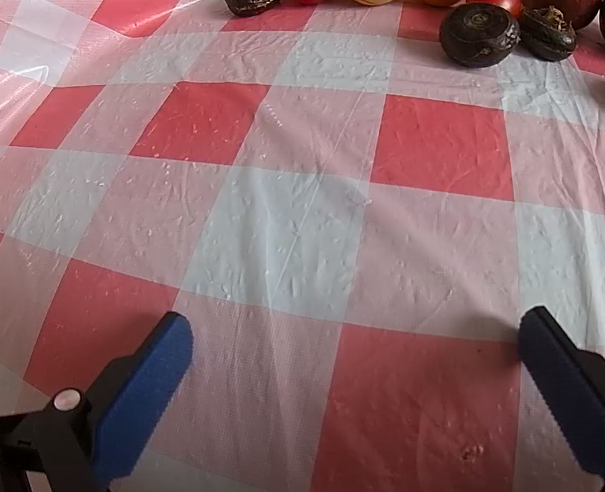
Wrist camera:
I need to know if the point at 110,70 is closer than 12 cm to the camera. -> No
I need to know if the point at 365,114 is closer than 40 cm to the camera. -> Yes
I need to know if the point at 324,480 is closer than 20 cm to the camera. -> Yes
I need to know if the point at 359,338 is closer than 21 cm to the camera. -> Yes
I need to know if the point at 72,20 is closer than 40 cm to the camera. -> Yes
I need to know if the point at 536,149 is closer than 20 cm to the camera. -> Yes
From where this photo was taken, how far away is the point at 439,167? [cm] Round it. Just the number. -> 14
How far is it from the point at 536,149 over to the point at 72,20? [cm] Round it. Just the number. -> 32
